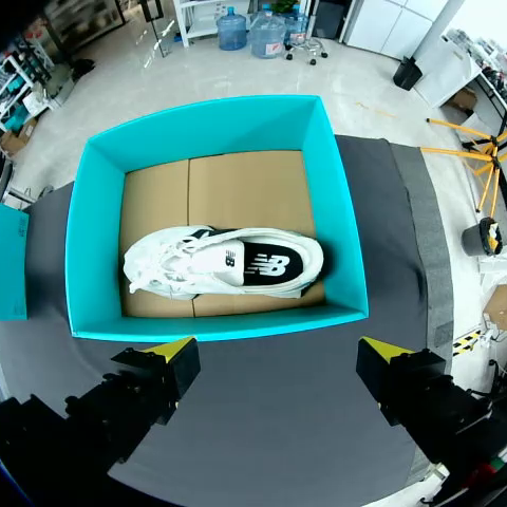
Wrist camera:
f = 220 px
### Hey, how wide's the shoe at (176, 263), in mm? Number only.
73

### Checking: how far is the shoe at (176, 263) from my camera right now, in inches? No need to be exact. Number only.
10

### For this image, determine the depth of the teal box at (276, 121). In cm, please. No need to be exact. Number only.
29

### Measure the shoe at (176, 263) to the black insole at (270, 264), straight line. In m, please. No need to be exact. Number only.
0.12

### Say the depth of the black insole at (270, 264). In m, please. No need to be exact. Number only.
0.30

